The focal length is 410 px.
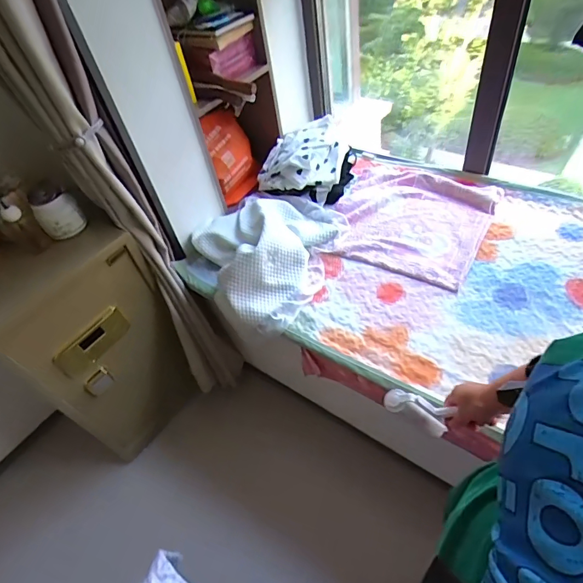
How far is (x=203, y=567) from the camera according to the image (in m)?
1.50

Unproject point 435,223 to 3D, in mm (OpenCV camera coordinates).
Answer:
(459, -216, 1314)

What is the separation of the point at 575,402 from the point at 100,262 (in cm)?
115.0

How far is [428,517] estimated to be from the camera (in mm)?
1566

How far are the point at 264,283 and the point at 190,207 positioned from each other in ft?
1.27

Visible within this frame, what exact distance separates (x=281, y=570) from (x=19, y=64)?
1.74m

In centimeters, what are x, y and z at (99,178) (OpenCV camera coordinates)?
(-48.0, -28.1, 102.8)

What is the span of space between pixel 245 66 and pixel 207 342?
0.95 metres

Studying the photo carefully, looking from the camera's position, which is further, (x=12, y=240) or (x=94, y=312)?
(x=94, y=312)

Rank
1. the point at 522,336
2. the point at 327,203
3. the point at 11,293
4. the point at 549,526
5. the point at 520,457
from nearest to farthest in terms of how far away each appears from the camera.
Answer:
the point at 549,526
the point at 520,457
the point at 522,336
the point at 11,293
the point at 327,203

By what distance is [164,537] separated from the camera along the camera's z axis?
1.50 metres

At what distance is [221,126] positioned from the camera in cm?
155.8

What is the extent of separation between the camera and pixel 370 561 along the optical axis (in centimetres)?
155.7

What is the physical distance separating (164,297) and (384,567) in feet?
4.25

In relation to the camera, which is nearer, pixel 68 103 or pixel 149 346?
pixel 68 103

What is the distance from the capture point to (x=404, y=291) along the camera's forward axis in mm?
1155

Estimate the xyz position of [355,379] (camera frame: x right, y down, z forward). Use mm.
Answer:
(159, 221, 1028)

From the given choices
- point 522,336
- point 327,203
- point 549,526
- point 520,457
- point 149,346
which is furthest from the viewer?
point 327,203

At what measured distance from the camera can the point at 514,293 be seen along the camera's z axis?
1094 mm

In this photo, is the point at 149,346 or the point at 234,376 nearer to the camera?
the point at 149,346

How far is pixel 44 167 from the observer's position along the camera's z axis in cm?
104.5

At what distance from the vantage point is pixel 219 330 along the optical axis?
1462 millimetres

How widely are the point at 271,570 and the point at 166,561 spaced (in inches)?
33.26
